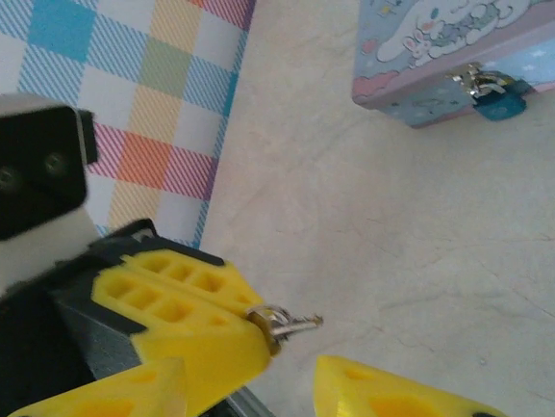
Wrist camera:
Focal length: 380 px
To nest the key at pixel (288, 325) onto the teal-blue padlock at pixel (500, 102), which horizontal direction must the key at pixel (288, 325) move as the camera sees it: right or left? right
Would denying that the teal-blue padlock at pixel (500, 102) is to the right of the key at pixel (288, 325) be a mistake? yes
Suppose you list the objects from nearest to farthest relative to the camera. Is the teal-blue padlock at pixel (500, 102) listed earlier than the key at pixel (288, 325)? no
